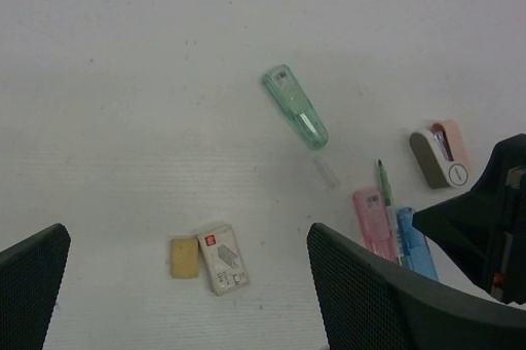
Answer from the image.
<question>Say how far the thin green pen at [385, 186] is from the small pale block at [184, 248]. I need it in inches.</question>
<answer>Roughly 7.9 in.</answer>
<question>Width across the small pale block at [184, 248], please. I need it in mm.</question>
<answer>Roughly 21 mm.</answer>
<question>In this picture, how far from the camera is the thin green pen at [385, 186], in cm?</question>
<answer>Roughly 38.0 cm.</answer>
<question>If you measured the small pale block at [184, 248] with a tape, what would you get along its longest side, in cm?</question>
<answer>Roughly 3.1 cm.</answer>
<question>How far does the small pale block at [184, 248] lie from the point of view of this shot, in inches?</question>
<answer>Roughly 13.2 in.</answer>
